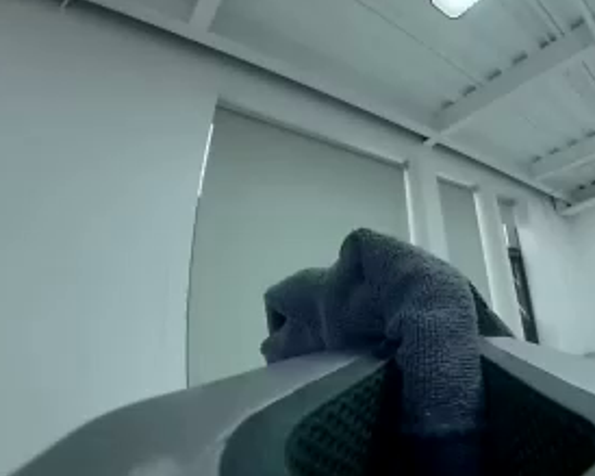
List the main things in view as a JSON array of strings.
["grey cloth", "gripper fingers", "wall", "windows with blinds", "ceiling beams", "ceiling light"]
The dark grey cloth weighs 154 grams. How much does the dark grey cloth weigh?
The dark grey cloth weighs 154 grams.
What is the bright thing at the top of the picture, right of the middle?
A ceiling light
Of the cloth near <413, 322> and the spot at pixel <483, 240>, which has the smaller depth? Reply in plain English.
The nearer one is the cloth near <413, 322>.
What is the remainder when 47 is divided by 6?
The remainder is 5, because 6 times 7 is 42 and 47 minus 42 is 5.
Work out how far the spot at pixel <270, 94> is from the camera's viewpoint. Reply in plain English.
I'd estimate 6.4 feet.
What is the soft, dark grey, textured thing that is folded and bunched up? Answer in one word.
Cloth
